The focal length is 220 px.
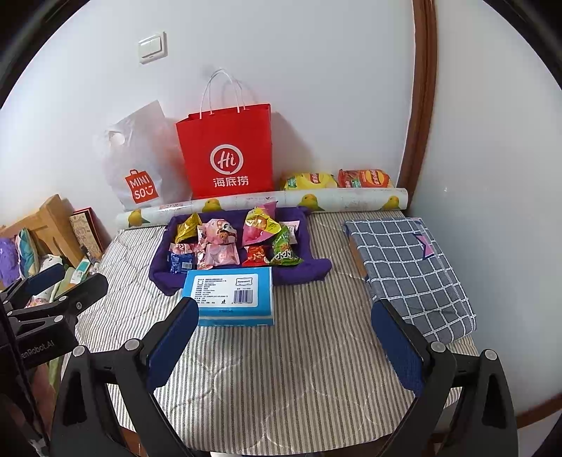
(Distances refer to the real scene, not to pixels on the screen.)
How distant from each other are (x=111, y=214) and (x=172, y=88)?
0.565 m

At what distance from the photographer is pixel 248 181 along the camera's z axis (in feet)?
1.792

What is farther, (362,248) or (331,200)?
(331,200)

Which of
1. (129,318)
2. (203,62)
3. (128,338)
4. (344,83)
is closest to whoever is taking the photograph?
(128,338)

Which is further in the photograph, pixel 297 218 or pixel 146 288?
pixel 297 218

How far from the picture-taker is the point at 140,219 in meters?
0.517

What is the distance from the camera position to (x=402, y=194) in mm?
550

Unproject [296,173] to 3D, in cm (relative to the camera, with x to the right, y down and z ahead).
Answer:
(3.3, -19.9, 63.5)

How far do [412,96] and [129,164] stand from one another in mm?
862

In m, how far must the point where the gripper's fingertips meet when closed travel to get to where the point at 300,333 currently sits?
0.247

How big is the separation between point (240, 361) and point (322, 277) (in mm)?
223

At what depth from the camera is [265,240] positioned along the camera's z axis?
49.0 centimetres

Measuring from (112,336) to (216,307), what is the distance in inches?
10.41

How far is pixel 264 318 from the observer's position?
0.329 meters

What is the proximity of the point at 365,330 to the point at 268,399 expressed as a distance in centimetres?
20.0

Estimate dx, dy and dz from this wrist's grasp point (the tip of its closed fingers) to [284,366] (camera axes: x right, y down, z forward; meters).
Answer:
(-0.003, 0.163, 0.171)

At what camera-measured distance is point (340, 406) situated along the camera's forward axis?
246 millimetres

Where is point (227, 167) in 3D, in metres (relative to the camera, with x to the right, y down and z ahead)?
(-0.148, -0.182, 0.512)

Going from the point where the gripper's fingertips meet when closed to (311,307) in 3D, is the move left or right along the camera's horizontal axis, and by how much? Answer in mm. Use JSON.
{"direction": "right", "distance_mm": 45}

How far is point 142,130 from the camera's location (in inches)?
15.12

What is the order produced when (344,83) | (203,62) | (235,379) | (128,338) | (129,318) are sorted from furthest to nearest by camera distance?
(344,83)
(203,62)
(129,318)
(128,338)
(235,379)

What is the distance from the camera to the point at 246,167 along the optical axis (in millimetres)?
518

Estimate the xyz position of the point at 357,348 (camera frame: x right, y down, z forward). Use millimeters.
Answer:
(120, 181, 316)

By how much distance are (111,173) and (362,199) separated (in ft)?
2.334

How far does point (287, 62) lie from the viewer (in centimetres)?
43.3

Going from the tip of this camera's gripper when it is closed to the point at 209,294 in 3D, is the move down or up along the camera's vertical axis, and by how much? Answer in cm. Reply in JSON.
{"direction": "down", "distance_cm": 5.2}

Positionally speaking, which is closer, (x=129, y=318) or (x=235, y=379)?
(x=235, y=379)
